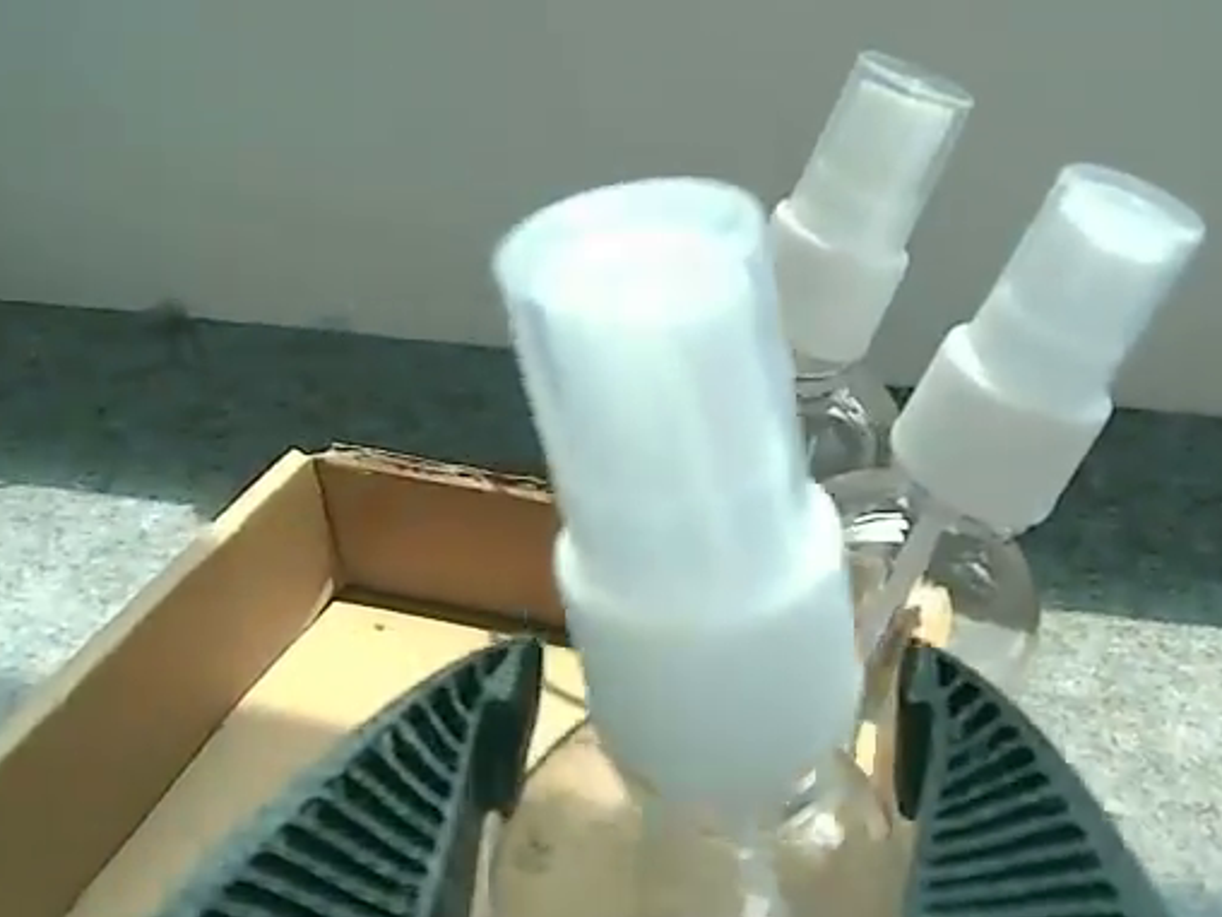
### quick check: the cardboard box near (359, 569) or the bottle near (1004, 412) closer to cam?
It looks like the bottle is nearer.

